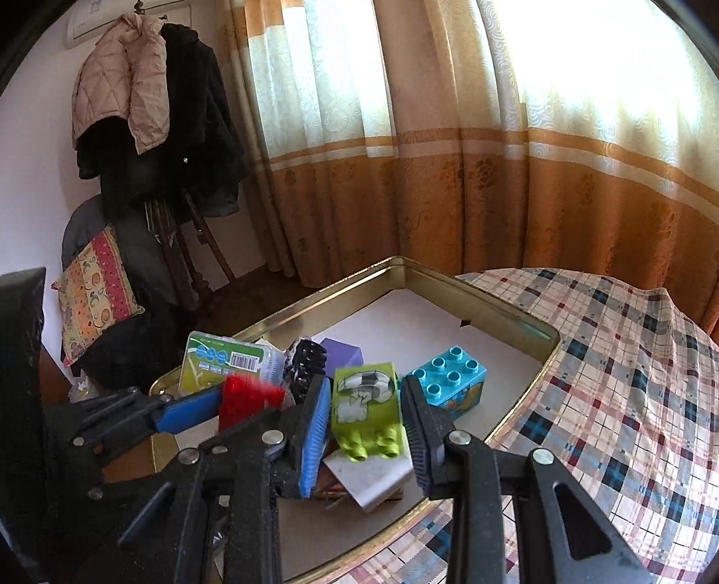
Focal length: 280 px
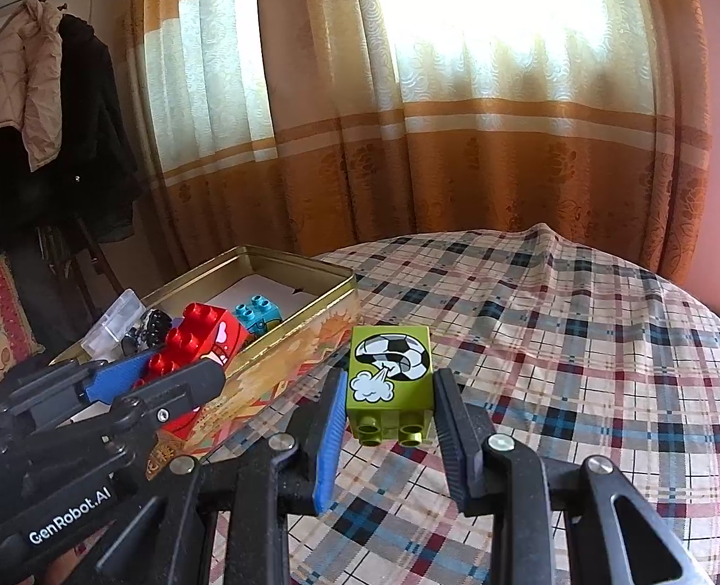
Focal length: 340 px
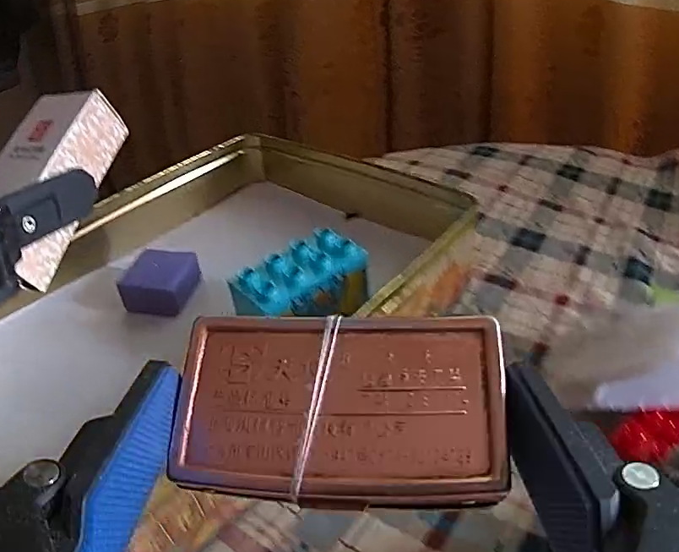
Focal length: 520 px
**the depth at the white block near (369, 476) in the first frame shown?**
Its depth is about 11.8 centimeters.

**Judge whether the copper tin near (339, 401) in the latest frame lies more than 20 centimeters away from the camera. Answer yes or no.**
No.

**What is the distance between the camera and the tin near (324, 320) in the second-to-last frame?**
26.0 centimeters.

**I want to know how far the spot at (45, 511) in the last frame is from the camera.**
It's about 6.6 centimeters away.

